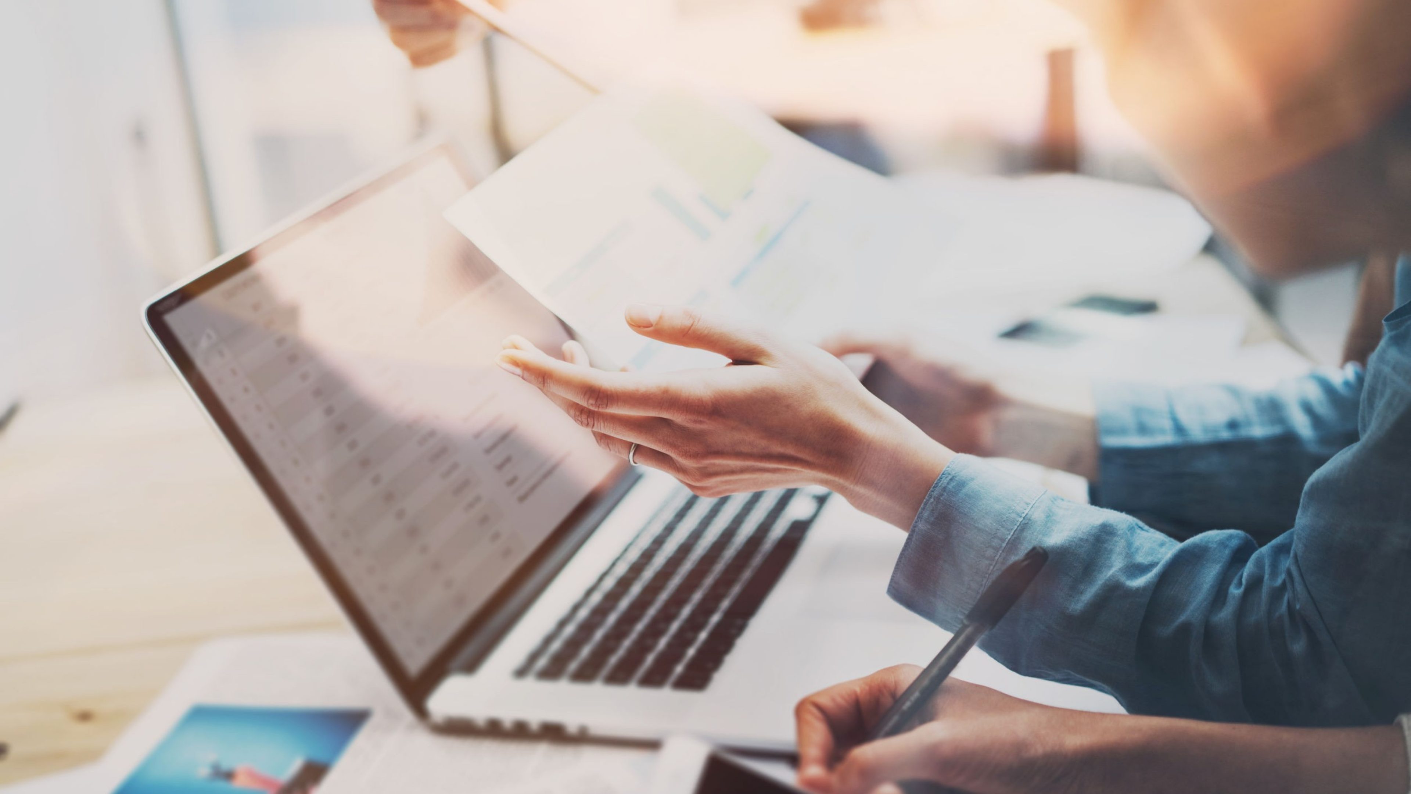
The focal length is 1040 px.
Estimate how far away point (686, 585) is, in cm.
55.1
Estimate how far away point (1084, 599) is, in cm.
39.8
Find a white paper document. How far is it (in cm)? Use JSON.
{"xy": [692, 224], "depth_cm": 46.6}
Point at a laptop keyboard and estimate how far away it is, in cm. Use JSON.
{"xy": [676, 594], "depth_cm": 54.7}
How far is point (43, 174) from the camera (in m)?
0.616
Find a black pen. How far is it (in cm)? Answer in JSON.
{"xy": [962, 642], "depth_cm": 39.1}
